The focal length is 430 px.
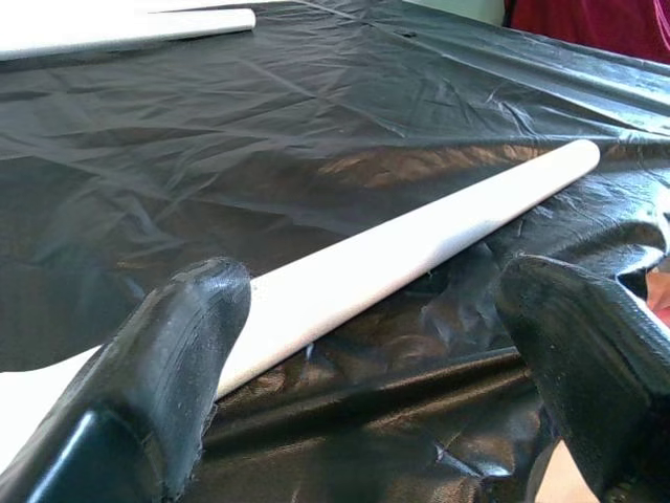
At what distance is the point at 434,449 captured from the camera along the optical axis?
4.98 inches

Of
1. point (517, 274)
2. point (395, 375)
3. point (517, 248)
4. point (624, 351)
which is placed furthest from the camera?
point (517, 248)

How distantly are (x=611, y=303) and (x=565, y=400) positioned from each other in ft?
0.07

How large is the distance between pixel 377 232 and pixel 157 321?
10.3 centimetres

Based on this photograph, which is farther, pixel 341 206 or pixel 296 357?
pixel 341 206

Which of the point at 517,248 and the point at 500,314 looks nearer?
the point at 500,314

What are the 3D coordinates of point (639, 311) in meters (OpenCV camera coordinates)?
(0.048, 0.009, 0.067)

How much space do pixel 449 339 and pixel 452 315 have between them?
0.48 inches

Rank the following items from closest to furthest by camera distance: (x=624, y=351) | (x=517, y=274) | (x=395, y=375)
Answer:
(x=624, y=351), (x=517, y=274), (x=395, y=375)

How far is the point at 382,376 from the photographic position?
13.7cm

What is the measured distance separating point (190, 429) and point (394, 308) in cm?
10.2

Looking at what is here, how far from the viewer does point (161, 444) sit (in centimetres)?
6.2

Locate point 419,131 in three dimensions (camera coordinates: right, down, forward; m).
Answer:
(0.052, -0.079, 0.277)

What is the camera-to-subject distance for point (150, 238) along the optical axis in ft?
0.58

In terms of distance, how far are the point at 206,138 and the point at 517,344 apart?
22.0 cm

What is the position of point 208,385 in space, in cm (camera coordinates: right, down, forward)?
(-2.4, 2.4, 7.8)

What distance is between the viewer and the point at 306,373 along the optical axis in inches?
5.43

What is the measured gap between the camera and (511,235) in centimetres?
20.0

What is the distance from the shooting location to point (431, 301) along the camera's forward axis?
16.5 centimetres

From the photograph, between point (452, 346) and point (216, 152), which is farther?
point (216, 152)

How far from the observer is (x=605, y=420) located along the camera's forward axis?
0.07 metres

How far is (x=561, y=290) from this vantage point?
0.08 metres

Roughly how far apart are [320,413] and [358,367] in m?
0.02
